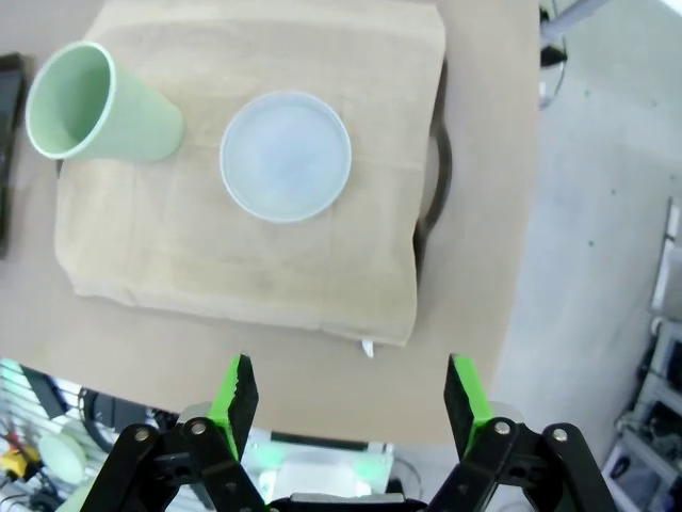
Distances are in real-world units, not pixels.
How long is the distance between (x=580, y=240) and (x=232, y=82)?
1340mm

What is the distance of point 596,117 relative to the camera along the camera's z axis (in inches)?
46.50

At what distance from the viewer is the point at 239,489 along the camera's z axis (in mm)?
80

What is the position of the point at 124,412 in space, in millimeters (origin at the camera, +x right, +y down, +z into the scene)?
(-383, 255, 558)

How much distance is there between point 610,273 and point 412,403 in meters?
1.299

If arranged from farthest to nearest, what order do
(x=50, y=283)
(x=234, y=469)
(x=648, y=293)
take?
(x=648, y=293), (x=50, y=283), (x=234, y=469)

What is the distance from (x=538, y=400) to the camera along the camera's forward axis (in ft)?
4.488

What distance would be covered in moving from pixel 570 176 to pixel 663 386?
1040 mm

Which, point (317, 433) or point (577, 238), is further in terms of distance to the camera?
point (577, 238)

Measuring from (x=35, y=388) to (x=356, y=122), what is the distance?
2.444 ft

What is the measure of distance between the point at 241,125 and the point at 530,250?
119.4 centimetres

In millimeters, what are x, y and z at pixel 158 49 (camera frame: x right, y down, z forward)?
(-201, -229, 336)

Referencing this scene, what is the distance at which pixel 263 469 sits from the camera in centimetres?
57.9

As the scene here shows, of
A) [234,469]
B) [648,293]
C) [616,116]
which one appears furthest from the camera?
[648,293]

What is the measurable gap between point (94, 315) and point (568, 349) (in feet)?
5.024

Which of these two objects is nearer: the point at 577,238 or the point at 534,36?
the point at 534,36

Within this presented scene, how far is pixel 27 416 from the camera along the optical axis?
577mm

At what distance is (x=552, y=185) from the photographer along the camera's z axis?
1.223 m

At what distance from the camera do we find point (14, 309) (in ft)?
1.294

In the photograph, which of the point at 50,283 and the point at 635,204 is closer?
the point at 50,283

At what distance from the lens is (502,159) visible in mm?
377

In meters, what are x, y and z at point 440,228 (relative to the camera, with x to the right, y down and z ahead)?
(0.096, -0.036, 0.387)

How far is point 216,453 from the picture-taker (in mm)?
89
